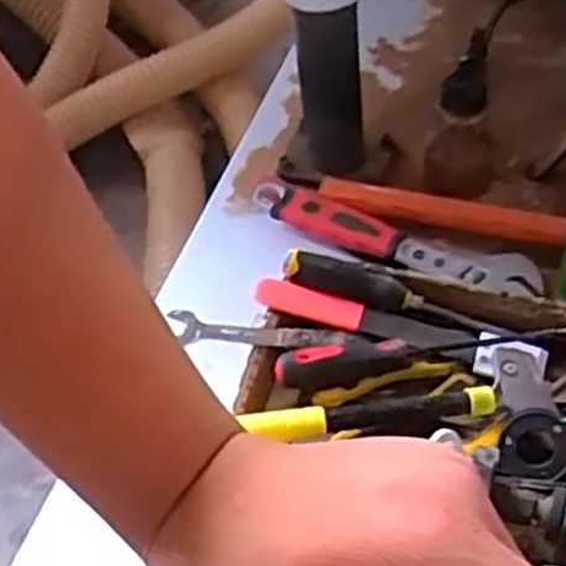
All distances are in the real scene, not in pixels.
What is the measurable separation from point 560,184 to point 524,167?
50 millimetres

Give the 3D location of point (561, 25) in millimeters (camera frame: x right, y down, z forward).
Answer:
(306, -277, 982)

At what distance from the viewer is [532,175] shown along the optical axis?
0.916m

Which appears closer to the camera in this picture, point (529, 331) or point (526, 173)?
point (529, 331)

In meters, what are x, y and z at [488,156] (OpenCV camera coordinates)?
(0.204, -0.123, 0.879)

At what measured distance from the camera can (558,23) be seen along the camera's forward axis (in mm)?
982

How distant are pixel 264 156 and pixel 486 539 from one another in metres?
0.804

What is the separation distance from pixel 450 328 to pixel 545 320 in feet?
0.266

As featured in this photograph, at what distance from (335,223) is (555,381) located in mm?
263

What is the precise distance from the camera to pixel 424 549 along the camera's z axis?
0.694 ft

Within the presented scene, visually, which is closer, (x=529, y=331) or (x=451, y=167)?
(x=529, y=331)

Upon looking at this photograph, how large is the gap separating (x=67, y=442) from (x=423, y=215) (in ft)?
2.166

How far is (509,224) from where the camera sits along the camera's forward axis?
82.4 cm

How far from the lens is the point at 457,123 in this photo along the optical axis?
2.873 feet

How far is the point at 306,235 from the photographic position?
0.893 meters

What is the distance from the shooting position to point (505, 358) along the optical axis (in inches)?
28.74

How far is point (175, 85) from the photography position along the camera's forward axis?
182.4cm

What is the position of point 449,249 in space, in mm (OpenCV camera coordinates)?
(162, -31, 854)

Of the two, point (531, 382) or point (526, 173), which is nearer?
point (531, 382)

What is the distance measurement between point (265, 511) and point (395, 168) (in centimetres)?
74.4

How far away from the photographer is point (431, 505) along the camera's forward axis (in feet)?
0.724
